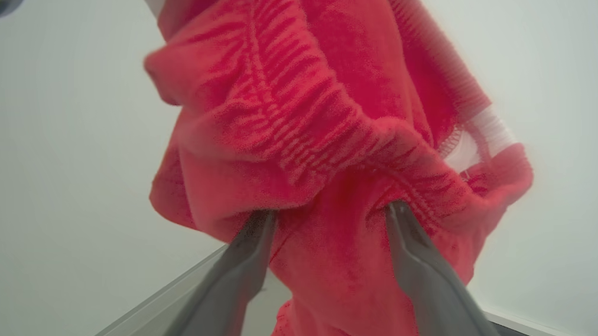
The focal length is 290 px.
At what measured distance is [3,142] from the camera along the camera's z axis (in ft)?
1.65

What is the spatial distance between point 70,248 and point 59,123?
0.24m

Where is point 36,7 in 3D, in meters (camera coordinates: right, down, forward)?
(-0.435, -0.266, 0.511)

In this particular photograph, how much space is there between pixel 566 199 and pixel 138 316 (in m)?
0.92

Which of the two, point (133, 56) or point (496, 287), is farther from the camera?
point (133, 56)

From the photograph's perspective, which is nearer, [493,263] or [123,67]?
[493,263]

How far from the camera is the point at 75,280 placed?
1.996 ft

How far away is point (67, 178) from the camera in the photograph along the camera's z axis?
1.891ft

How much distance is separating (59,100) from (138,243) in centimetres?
33.5

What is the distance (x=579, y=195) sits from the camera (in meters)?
0.40

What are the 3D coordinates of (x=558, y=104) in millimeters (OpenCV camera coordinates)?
(371, -93, 383)

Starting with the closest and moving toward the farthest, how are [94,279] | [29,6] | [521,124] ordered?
[521,124], [29,6], [94,279]

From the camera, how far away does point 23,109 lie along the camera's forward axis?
1.701 ft

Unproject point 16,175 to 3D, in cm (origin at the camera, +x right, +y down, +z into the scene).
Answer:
(-48.1, 1.3, 52.2)

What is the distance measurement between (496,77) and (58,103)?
74.1cm

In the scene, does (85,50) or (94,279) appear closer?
(85,50)

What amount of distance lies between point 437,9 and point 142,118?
24.05 inches

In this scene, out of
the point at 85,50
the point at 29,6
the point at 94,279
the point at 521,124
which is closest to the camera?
the point at 521,124

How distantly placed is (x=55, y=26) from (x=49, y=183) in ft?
0.91

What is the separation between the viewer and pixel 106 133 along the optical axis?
61.6cm

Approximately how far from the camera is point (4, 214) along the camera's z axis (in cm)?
51.4

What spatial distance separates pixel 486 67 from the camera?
427 millimetres

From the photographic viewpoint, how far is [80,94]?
57.5 centimetres
